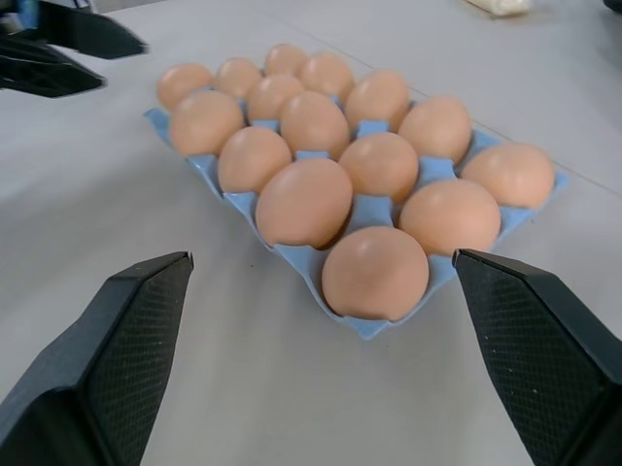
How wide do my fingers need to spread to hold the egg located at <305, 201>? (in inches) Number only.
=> 1.7
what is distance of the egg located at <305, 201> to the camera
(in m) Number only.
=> 0.175
